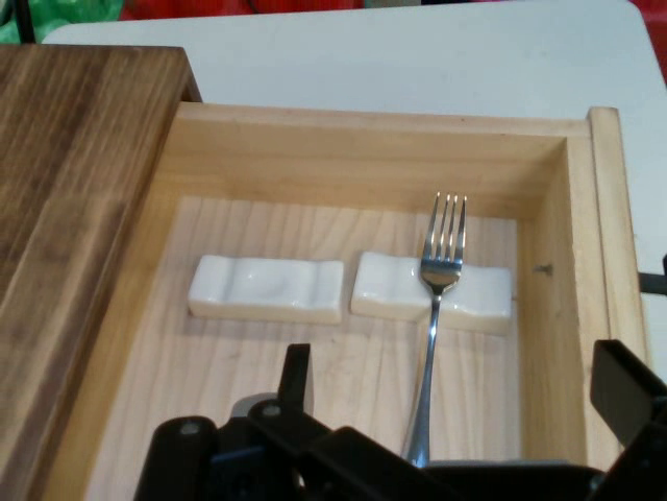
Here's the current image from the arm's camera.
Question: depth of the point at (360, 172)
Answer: About 44.7 centimetres.

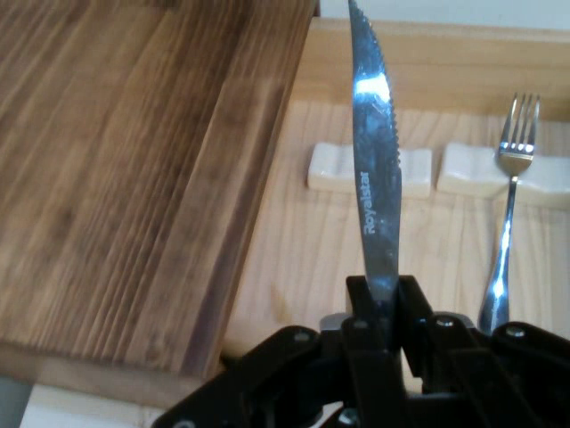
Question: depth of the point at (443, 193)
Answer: About 46.8 centimetres.

